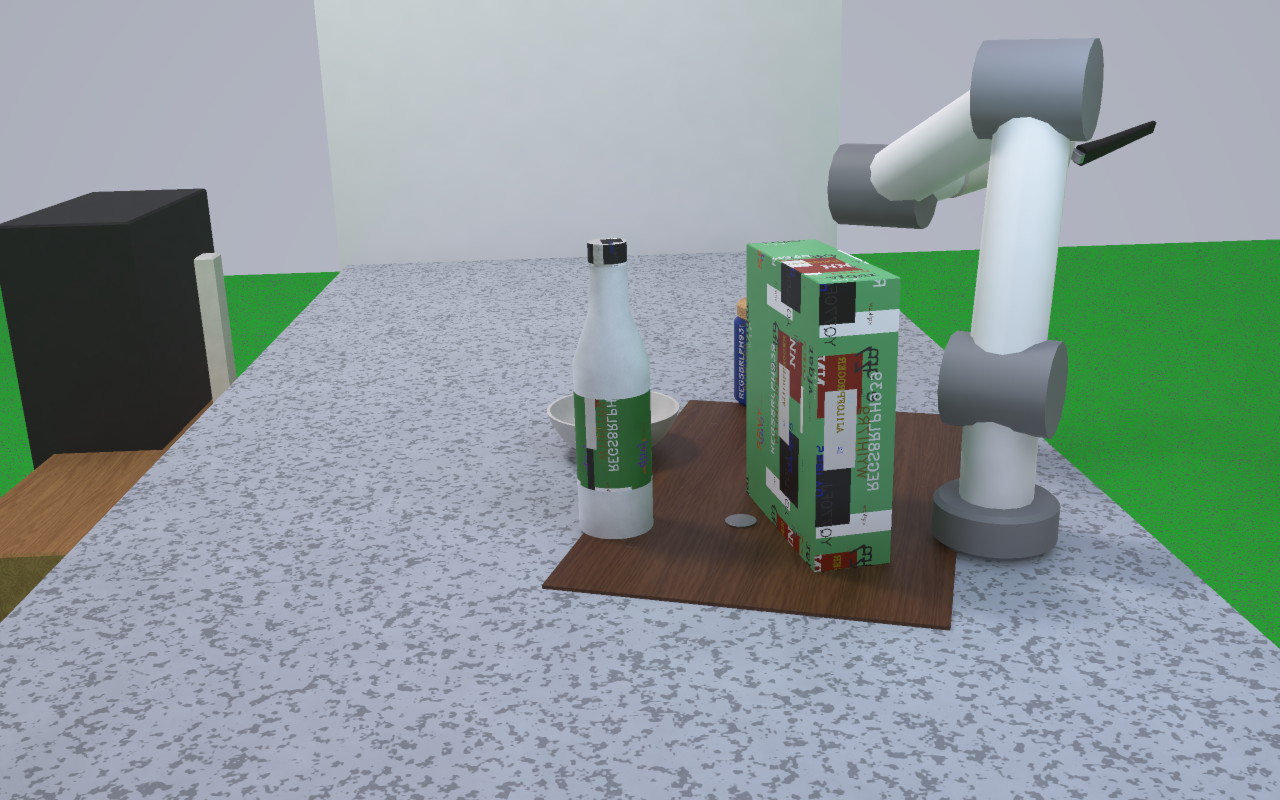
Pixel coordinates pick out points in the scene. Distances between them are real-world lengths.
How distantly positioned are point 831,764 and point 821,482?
0.25m

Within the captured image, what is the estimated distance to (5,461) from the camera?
3137 millimetres

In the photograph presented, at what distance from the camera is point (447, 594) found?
0.88 metres

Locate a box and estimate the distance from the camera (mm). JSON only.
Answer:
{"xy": [822, 399], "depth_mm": 854}

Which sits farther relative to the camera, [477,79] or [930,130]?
[477,79]

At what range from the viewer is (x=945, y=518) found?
919 mm

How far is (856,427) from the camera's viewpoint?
86.6 cm

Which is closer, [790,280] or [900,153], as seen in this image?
[790,280]

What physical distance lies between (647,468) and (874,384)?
199 mm

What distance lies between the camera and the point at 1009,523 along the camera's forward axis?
0.89 metres

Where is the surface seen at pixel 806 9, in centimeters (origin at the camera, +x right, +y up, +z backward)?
(27.9, 65.5, -204.4)

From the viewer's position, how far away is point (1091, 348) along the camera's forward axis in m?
3.92

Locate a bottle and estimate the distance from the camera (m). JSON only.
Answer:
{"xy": [612, 404], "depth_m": 0.928}

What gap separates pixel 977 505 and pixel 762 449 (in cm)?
17.6

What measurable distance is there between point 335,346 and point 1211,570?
5.661 feet

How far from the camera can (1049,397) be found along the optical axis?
0.87 meters

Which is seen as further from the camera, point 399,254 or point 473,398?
point 399,254

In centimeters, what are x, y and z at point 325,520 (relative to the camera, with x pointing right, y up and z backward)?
(-26.3, -10.1, -102.0)

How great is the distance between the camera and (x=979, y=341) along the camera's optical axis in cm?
89.3
